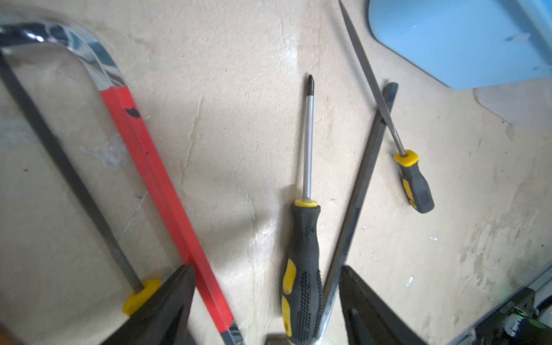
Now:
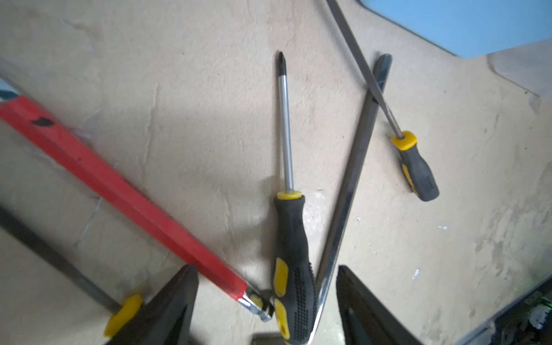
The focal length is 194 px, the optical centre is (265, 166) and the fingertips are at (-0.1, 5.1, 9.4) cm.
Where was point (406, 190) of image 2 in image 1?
[404, 203]
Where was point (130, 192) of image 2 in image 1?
[171, 193]
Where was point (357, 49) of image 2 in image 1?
[372, 76]
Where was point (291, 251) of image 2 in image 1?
[301, 255]
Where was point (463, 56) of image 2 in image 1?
[453, 87]
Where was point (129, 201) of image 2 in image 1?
[168, 202]
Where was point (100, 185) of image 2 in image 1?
[154, 181]
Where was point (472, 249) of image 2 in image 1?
[458, 259]
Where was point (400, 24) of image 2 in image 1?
[405, 57]
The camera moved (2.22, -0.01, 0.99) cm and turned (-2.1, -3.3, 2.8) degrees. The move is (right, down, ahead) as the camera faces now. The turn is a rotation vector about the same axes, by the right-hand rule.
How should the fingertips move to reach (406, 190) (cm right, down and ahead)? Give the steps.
Match in image 1: (404, 203)
Lens distortion: small
Without the rotation = (404, 203) rotated by (2.1, 3.3, -2.8) degrees = (422, 190)
Parallax in x = 422 - 406 = 16 px
Pixels from centre = 422 - 265 = 157 px
Depth = (focal length · move right - pixels from centre · move ahead) / parallax = (194 · 2.22 - 157 · 0.99) / 16 = (430.68 - 155.43) / 16 = 275.25 / 16 = 17.2 cm
Right of the camera ≈ 12.6 cm
Down from the camera ≈ 2.0 cm
From the fingertips = (right, down, depth) - fingertips = (12.6, 2.0, 17.2) - (-0.1, 5.1, 9.4) = (12.7, -3.1, 7.8) cm
Between the fingers? no
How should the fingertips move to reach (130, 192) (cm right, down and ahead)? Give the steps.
Match in image 1: (171, 193)
Lens distortion: small
Without the rotation = (171, 193) rotated by (2.1, 3.3, -2.8) degrees = (186, 189)
Parallax in x = 186 - 130 = 56 px
Pixels from centre = 186 - 265 = -79 px
Depth = (focal length · move right - pixels from centre · move ahead) / parallax = (194 · 2.22 - (-79) · 0.99) / 56 = (430.68 - (-78.21)) / 56 = 508.89 / 56 = 9.1 cm
Right of the camera = (x - centre x) · depth / focal length = (130 - 265) · 9.1 / 194 = -6.3 cm
Down from the camera = (y - centre y) · depth / focal length = (192 - 166) · 9.1 / 194 = 1.2 cm
From the fingertips = (right, down, depth) - fingertips = (-6.3, 1.2, 9.1) - (-0.1, 5.1, 9.4) = (-6.2, -3.9, -0.3) cm
Between the fingers? no
